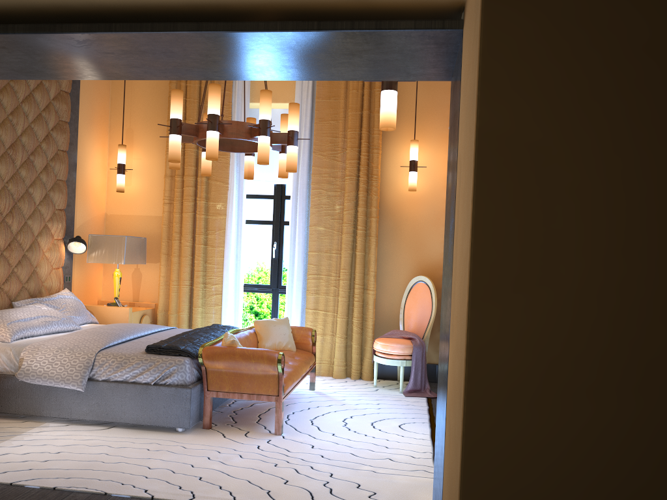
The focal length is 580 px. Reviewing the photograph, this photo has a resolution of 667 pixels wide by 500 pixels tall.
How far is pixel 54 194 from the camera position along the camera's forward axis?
561cm

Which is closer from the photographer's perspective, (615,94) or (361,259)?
(615,94)

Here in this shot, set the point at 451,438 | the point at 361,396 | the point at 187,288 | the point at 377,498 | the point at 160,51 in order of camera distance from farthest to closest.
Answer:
1. the point at 187,288
2. the point at 361,396
3. the point at 377,498
4. the point at 160,51
5. the point at 451,438

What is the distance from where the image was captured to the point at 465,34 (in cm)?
194

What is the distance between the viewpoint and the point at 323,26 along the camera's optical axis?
2102 millimetres

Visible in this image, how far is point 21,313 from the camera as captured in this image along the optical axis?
15.8ft

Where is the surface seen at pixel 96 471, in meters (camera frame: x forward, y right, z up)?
(3.30, -1.36, -1.20)

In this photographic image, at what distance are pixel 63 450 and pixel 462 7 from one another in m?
3.38

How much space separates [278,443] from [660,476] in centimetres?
286

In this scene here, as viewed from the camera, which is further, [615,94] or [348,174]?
[348,174]

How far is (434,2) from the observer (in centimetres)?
204

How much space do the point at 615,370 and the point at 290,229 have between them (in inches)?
200

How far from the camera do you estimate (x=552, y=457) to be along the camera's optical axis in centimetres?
147

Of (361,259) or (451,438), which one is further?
(361,259)

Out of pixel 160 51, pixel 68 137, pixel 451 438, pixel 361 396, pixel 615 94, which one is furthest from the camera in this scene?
pixel 68 137

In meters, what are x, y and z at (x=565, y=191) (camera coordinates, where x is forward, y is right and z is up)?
(1.46, 0.59, 0.18)

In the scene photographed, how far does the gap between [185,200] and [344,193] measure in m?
1.76

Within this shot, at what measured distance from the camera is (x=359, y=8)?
2.11 metres

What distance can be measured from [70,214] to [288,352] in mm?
2745

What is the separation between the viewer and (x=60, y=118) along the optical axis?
5.68m

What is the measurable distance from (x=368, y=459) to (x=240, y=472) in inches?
32.4

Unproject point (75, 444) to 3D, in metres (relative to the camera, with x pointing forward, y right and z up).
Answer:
(3.73, -1.67, -1.18)

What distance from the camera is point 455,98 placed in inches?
89.1
